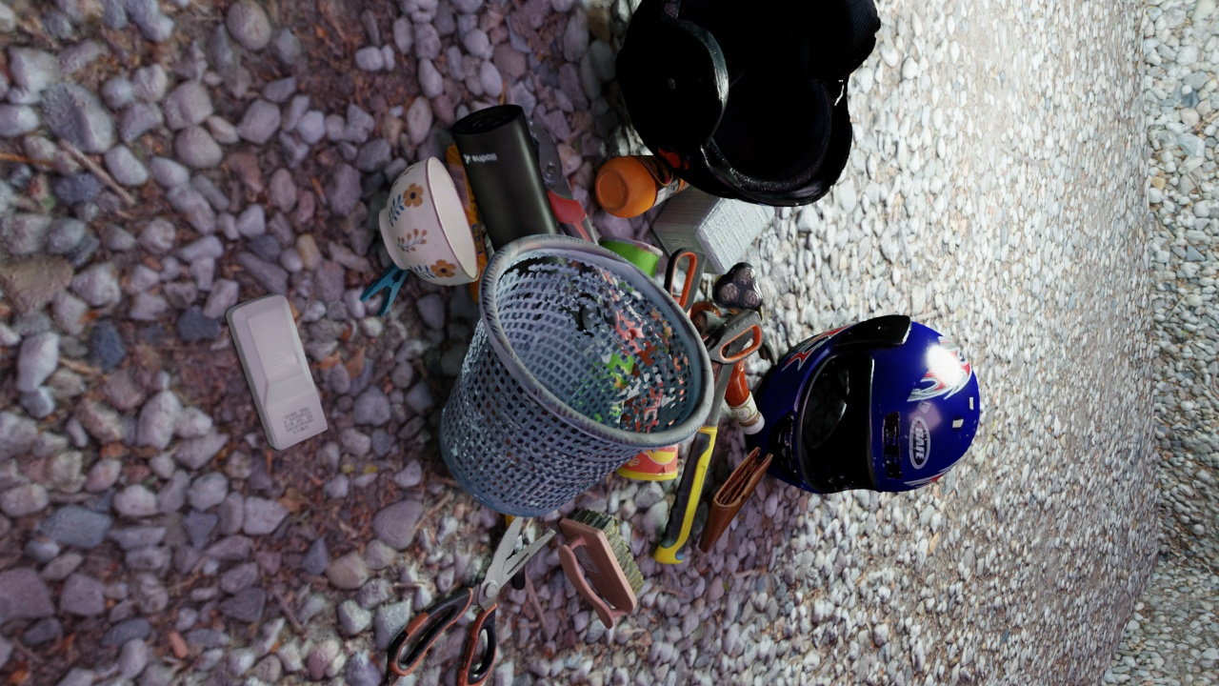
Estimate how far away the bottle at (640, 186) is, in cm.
97.8
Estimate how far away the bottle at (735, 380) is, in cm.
110.8
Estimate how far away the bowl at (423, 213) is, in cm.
76.6
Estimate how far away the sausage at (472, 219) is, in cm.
83.5
